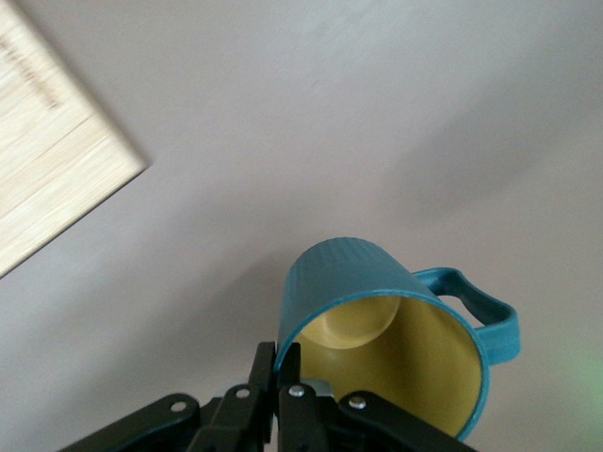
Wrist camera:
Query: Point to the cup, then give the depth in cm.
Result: <340, 272>, 15.3 centimeters
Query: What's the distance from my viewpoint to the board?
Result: 33.3 centimeters.
